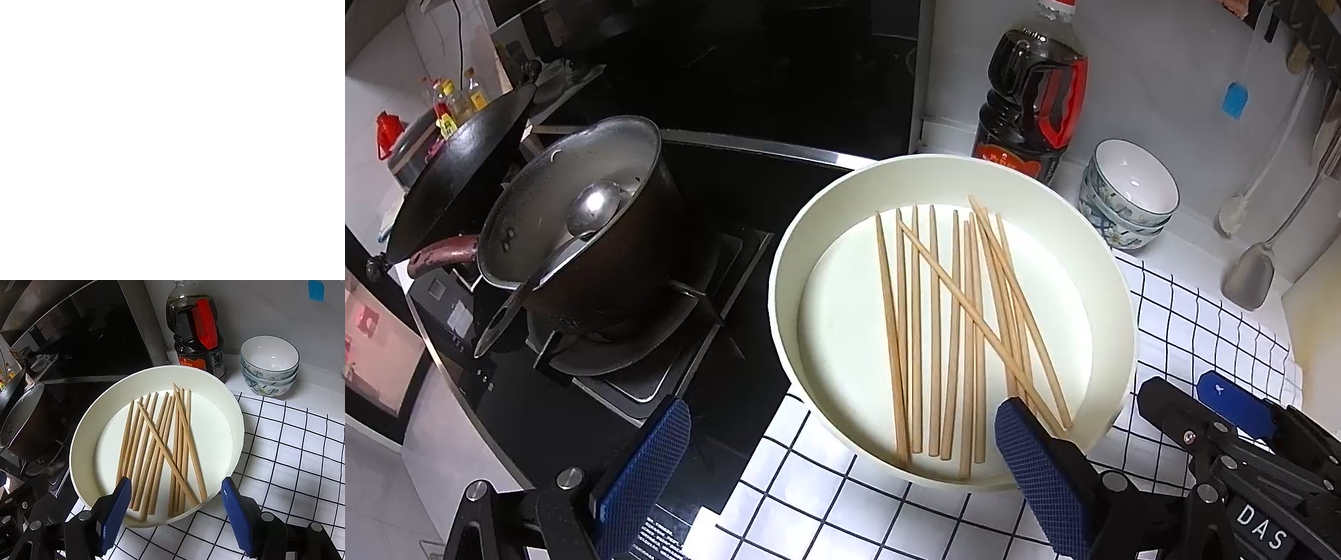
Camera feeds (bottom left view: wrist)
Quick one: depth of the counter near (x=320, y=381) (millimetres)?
Roughly 309 mm from the viewpoint.

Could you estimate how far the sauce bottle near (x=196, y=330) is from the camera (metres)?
The camera is 0.290 m from the sauce bottle near (x=196, y=330).

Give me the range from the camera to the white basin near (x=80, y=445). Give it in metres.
0.300 m.

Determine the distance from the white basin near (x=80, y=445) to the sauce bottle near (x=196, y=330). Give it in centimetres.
Looks like 29.8 cm.

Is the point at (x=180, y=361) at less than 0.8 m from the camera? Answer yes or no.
yes

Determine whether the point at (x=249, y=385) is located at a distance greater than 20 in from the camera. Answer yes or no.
no

